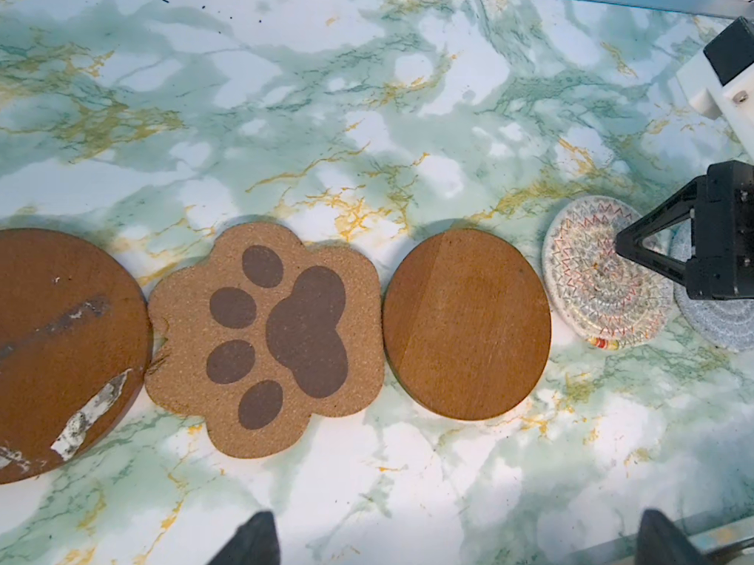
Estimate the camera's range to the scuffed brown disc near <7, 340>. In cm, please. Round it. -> Estimated at 23cm.
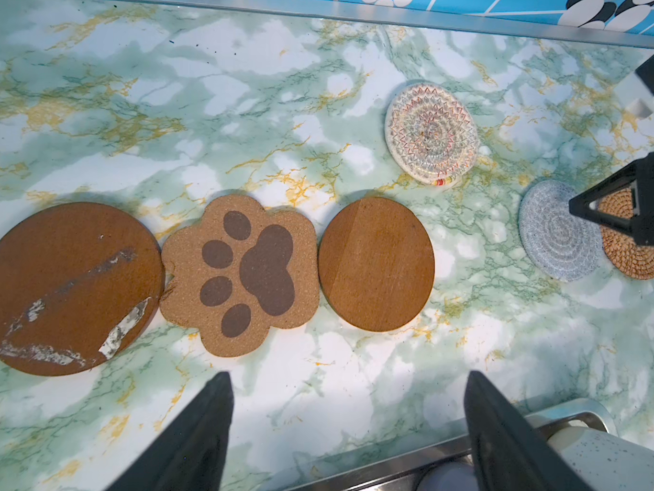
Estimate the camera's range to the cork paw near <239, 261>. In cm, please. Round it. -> Estimated at 26cm.
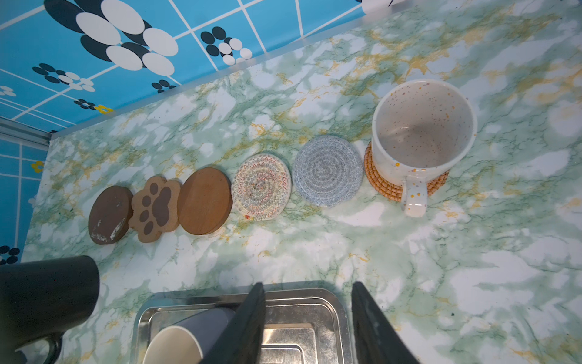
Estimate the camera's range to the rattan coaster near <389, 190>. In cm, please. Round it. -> Estimated at 28cm.
